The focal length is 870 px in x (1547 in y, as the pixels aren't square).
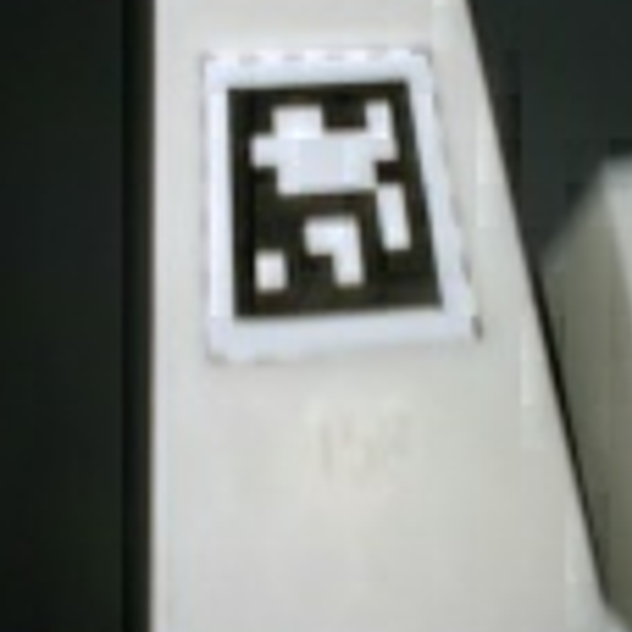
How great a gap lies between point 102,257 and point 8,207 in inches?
0.82

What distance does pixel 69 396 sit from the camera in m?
0.19

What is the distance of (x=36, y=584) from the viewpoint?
6.92 inches

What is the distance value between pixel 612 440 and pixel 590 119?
0.06 m

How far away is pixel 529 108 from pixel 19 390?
0.14 metres

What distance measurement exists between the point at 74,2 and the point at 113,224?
0.03 m

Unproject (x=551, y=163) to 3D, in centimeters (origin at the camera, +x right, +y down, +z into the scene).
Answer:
(6.2, -2.3, 23.3)

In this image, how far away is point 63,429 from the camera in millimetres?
184

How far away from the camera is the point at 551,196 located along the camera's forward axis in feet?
0.76

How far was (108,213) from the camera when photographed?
19.8 cm

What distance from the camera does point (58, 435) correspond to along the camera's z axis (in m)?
0.18

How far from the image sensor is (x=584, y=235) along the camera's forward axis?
206 mm

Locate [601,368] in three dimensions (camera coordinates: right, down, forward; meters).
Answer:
(0.066, 0.007, 0.204)

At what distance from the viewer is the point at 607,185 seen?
0.20 meters

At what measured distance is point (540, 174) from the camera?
23.1 cm

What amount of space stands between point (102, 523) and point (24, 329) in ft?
0.10

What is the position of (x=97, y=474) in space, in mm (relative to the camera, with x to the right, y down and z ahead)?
(-46, 19, 184)
